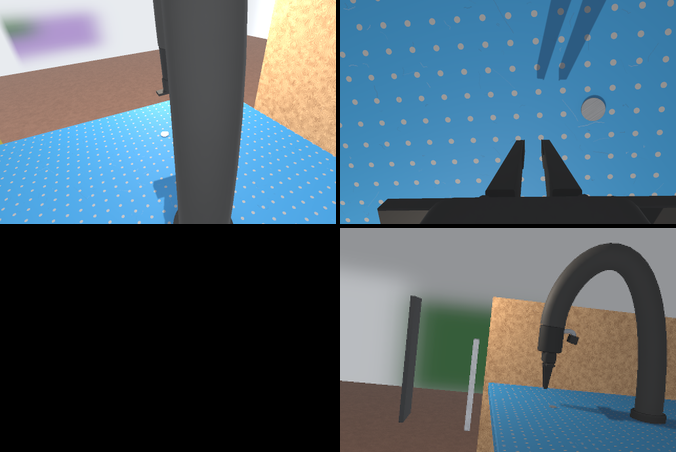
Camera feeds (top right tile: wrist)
Am I to the right of the coin at pixel x=592, y=108, meaning I should slide left? True or false?
=> False.
How far is the coin at pixel x=592, y=108 beyond where the jaws currently end, along the gripper axis?
=> 36 millimetres.
